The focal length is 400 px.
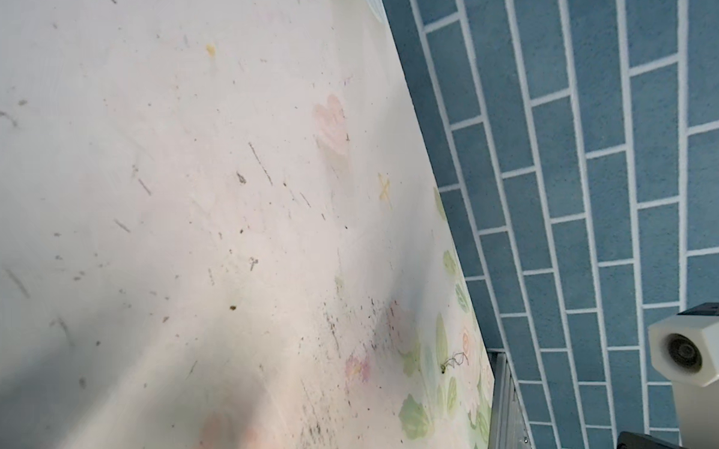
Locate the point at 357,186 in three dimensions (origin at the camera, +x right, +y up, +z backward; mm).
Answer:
(-2, 20, -255)

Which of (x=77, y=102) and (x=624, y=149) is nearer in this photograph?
(x=77, y=102)

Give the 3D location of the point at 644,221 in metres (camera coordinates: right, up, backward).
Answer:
(0.303, 0.001, -0.423)

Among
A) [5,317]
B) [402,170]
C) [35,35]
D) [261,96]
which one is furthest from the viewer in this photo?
[402,170]

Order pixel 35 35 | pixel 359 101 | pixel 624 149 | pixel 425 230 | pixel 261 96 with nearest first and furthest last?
pixel 35 35 → pixel 261 96 → pixel 359 101 → pixel 425 230 → pixel 624 149

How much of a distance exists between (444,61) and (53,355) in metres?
0.41

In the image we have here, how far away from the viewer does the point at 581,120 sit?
1.322 feet

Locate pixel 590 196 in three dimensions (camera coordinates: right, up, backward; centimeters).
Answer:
(24.7, 2.5, -43.1)

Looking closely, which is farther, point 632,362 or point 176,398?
point 632,362

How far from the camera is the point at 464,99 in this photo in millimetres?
434

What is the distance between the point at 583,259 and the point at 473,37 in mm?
262

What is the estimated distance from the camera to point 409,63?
0.43 meters

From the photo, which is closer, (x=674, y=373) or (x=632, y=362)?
(x=674, y=373)

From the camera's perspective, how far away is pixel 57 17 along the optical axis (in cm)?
12.0

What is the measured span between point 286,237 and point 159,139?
65mm

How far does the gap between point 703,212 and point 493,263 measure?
21.5 centimetres

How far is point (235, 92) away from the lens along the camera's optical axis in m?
0.17

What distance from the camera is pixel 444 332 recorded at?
0.35 metres

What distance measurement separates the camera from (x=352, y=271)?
0.23 m

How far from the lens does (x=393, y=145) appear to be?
12.57 inches

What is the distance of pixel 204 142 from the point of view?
6.13 inches

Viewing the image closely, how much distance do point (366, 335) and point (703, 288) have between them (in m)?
0.43
